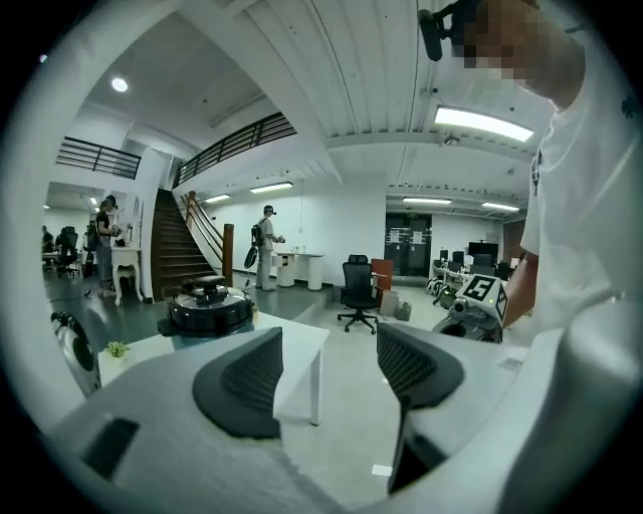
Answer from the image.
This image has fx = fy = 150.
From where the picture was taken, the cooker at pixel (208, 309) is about 0.29 m away.
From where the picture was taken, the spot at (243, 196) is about 4.16 m away.
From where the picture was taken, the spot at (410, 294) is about 3.86 m away.
